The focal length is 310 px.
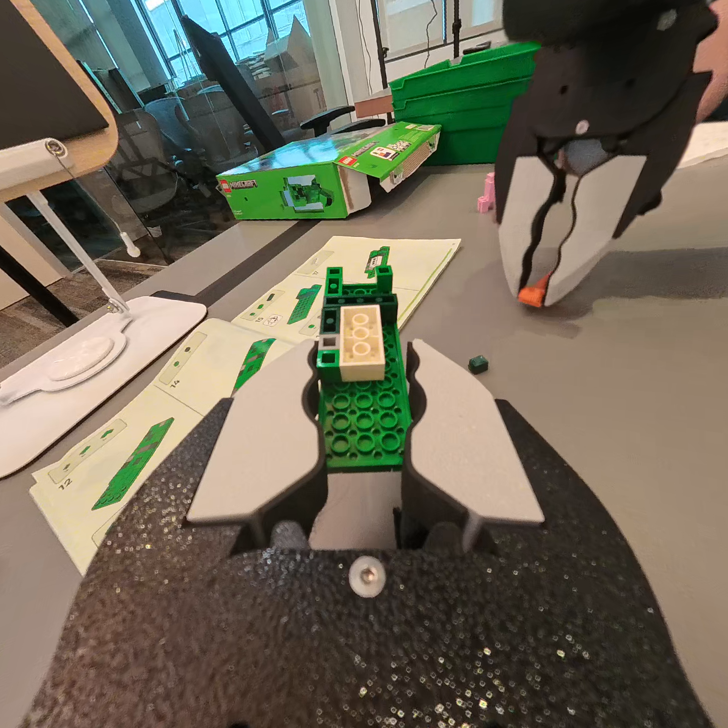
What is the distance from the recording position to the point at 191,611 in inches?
1.79

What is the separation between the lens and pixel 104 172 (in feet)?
8.807

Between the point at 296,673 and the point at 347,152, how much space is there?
522 millimetres

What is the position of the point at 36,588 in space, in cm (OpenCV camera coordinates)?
(-18.0, 12.3, 16.8)

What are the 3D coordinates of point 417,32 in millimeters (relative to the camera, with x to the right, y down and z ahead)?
(555, -3452, 3180)

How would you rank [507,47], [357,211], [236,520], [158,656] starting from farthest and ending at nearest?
[507,47] → [357,211] → [236,520] → [158,656]

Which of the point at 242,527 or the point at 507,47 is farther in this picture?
the point at 507,47

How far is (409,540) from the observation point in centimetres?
14.7

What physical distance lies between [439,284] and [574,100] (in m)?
0.150

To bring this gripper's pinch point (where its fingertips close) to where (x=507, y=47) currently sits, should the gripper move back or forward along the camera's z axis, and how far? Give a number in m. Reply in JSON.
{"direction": "forward", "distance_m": 0.398}

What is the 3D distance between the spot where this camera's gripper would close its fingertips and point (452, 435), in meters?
0.073

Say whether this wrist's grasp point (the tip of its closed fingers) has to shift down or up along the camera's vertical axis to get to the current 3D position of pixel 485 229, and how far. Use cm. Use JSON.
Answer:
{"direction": "up", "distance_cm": 14.7}

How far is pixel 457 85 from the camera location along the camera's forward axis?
0.461 m

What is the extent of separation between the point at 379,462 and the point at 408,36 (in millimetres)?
4729

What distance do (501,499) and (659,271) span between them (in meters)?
0.289

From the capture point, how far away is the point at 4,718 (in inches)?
5.14

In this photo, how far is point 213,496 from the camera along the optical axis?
2.58 inches

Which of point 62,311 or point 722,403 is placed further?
point 62,311

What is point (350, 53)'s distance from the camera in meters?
3.325

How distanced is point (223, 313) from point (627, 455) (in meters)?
0.362

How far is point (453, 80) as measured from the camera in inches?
18.10

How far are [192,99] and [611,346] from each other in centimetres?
420.7

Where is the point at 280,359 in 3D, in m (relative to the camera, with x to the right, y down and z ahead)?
(-0.030, -0.002, 0.111)

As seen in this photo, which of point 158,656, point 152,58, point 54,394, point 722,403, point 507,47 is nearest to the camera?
point 158,656

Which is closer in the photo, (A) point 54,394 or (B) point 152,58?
(A) point 54,394

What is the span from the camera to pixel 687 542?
0.410 feet

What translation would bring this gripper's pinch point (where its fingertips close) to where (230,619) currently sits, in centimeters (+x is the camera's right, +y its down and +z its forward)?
(-2.0, 4.6, -9.9)
